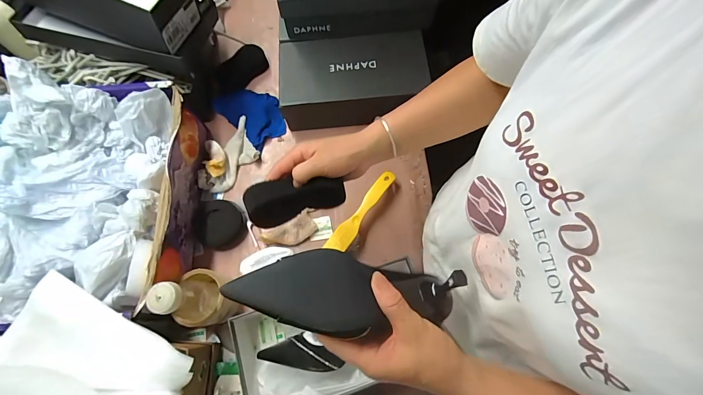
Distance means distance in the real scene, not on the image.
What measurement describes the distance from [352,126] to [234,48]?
0.325 m

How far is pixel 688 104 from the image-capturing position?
0.551 ft

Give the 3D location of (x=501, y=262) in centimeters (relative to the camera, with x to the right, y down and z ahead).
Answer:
(13.1, 5.7, 29.1)

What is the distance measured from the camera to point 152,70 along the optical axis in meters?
0.631

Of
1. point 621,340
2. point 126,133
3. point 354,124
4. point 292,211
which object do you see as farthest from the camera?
point 354,124

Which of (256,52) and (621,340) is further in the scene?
(256,52)

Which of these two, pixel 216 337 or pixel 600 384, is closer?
pixel 600 384

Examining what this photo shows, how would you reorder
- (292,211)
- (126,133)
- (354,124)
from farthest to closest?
1. (354,124)
2. (126,133)
3. (292,211)

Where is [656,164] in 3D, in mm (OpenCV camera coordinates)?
(164, -18, 179)

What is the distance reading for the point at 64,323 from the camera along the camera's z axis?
44.2cm

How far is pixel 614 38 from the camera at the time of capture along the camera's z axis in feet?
0.668

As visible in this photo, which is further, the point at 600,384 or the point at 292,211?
the point at 292,211

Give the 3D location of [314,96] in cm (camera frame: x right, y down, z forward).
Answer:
(-7.2, -19.5, 64.5)

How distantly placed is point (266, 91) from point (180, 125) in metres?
0.240

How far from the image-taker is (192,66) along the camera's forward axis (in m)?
0.663

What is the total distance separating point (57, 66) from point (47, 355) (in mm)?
520

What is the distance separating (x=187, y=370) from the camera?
450 mm

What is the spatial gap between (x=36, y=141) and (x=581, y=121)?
728mm

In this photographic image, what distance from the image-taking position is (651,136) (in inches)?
7.15

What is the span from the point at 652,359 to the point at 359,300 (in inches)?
7.44

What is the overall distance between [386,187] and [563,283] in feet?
1.366

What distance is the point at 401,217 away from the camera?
0.649 m

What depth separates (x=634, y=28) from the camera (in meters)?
0.195
